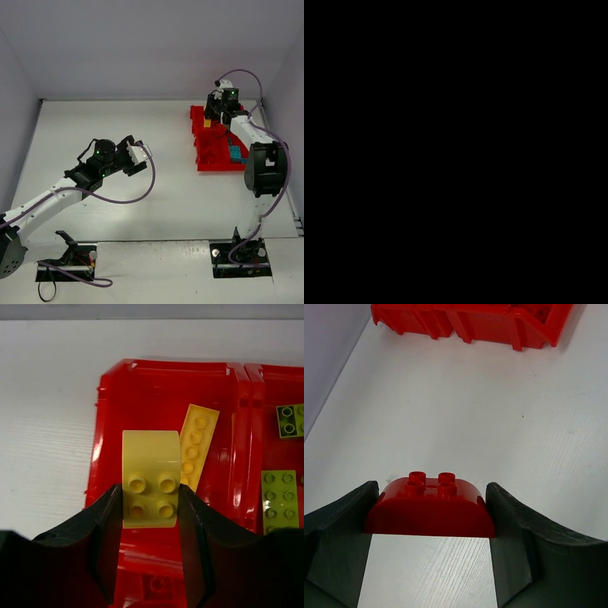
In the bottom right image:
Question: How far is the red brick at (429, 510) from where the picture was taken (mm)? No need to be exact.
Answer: Roughly 112 mm

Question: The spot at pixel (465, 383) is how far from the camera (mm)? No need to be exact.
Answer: Roughly 400 mm

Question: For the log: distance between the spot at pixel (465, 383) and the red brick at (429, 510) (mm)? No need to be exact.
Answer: Roughly 321 mm

